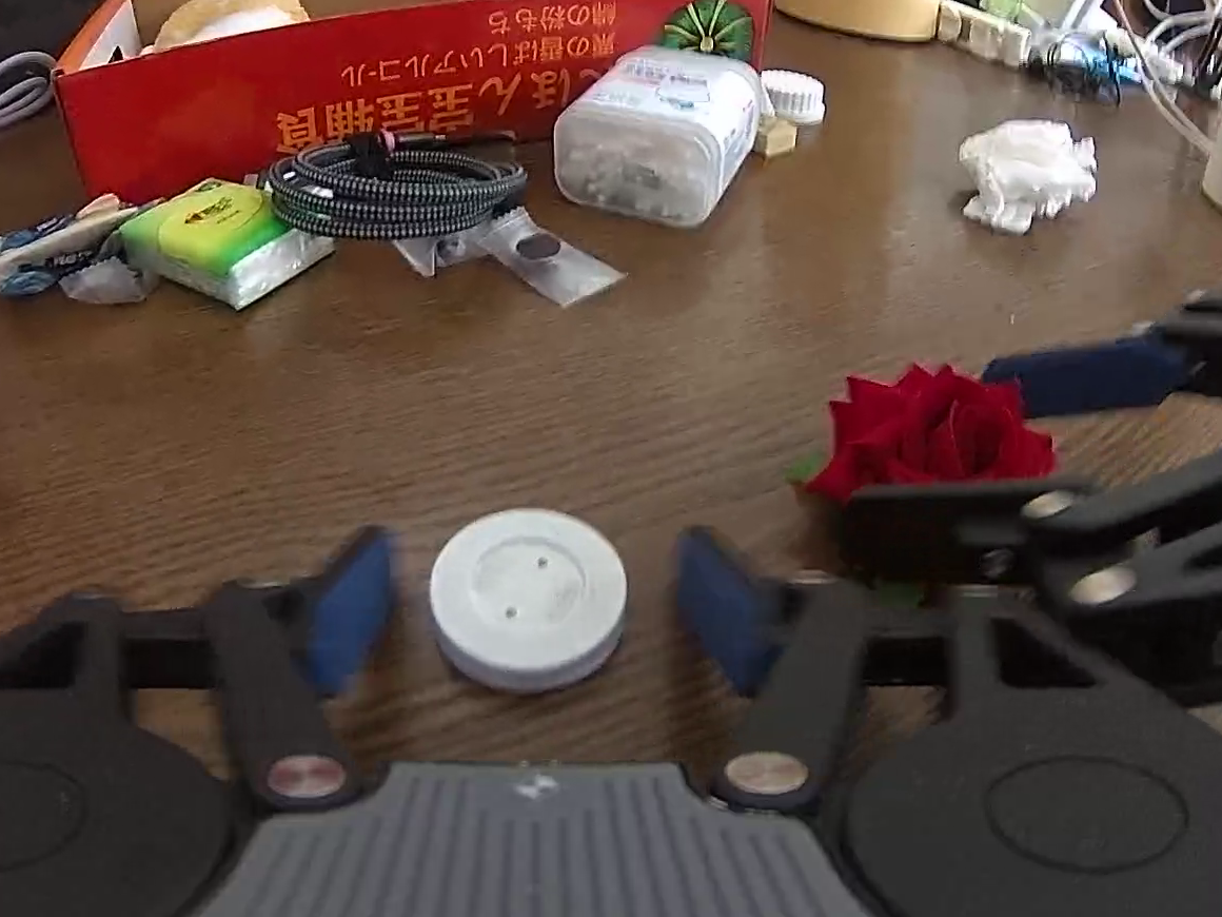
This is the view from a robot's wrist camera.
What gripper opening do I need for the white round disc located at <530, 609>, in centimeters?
About 3.9 centimeters.

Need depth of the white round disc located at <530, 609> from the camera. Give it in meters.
It's roughly 0.149 meters from the lens.

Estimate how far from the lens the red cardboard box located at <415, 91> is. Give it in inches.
Looks like 12.4 inches.

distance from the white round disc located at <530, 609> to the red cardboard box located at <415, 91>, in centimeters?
Looks like 23.4 centimeters.

